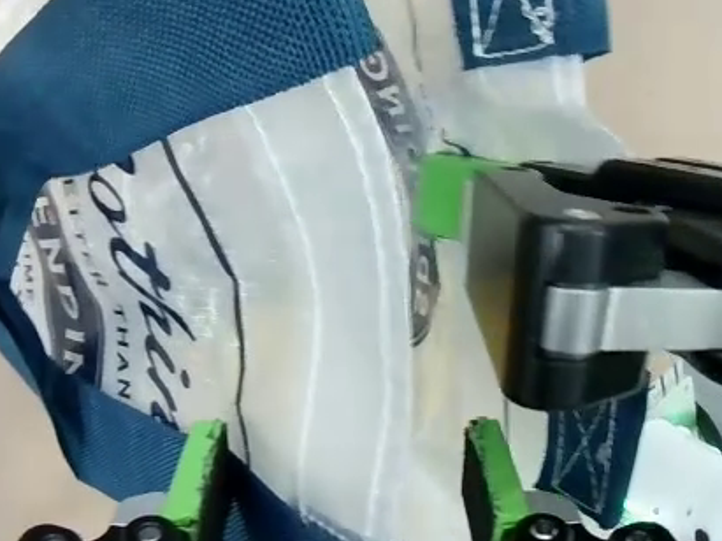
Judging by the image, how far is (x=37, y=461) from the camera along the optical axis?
0.360m

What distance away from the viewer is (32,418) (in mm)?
356

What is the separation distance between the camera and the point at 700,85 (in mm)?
567

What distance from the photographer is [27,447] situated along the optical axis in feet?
1.169

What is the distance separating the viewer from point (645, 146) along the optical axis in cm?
53.3

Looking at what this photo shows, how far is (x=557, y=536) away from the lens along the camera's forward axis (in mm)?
95

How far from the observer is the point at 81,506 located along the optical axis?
14.69 inches
